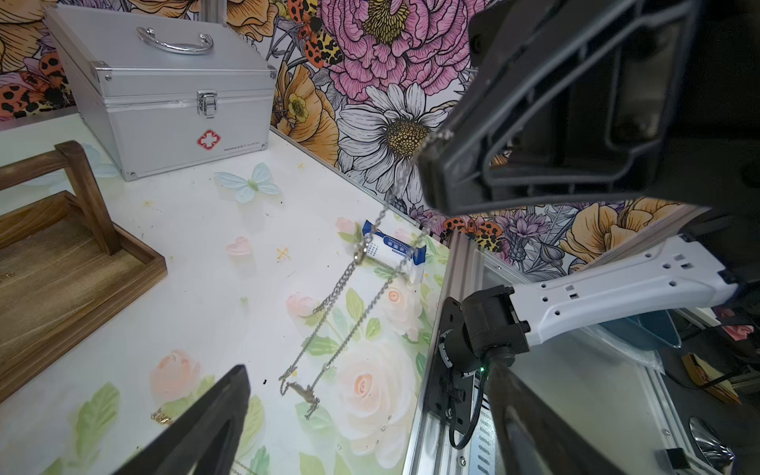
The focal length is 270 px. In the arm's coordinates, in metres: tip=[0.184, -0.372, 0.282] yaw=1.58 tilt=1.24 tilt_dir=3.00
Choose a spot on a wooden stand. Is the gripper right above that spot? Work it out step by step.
Wooden stand: at (77, 268)
Spot straight below the gripper: (271, 454)
Error right in the picture ~ -0.262 m
Error up in the picture ~ 0.156 m
Picture right, in the arm's axes = (cos(yaw), sin(yaw)) = (cos(1.58), sin(1.58)) = (-0.009, 1.000)
Picture up, in the arm's axes = (-sin(yaw), cos(yaw)) = (-1.000, -0.009)
Move = error right * picture right + error up * picture up = -0.262 * (-0.009, 1.000) + 0.156 * (-1.000, -0.009) = (-0.154, -0.263) m
Target = tip + move = (0.184, -0.372) + (-0.154, -0.263) = (0.030, -0.635) m
Distance to move = sqrt((-0.154)**2 + (-0.263)**2) = 0.305 m
Lined up (within 0.02 m)? 0.305 >= 0.02, so no
